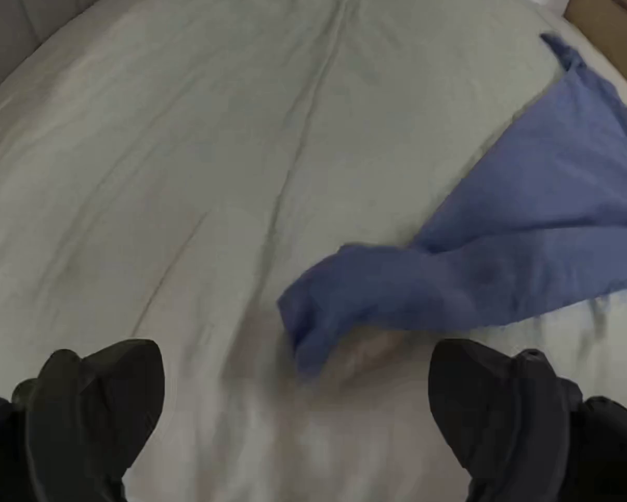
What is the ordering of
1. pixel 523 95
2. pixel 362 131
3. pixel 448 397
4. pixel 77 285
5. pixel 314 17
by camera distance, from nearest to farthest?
1. pixel 448 397
2. pixel 77 285
3. pixel 362 131
4. pixel 523 95
5. pixel 314 17

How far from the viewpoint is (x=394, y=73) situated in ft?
0.789

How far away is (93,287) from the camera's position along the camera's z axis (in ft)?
0.466

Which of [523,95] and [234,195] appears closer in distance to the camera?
[234,195]

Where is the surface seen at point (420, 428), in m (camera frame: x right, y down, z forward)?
(0.055, 0.092, 0.129)

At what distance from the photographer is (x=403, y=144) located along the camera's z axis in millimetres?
201

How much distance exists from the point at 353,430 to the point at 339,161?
0.525 feet

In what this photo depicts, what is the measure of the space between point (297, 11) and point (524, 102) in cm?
30.0

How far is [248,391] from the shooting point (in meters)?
0.130

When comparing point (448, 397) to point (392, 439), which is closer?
point (448, 397)

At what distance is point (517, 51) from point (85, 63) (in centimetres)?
61.8

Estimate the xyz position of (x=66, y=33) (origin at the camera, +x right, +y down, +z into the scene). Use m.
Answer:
(-0.446, -0.377, 0.300)

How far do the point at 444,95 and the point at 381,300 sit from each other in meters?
0.208

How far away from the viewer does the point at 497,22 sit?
1.199 feet

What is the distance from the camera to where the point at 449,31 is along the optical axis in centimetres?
30.4

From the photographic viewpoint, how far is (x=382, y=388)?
0.137m

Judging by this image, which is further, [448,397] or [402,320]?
[402,320]

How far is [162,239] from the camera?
158 millimetres

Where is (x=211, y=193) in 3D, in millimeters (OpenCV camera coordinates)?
(-63, -35, 173)

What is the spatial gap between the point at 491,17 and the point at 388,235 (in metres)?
0.552

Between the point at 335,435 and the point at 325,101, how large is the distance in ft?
0.740

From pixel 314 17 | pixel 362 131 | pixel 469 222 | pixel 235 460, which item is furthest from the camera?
pixel 314 17

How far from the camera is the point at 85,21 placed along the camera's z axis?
1.043ft
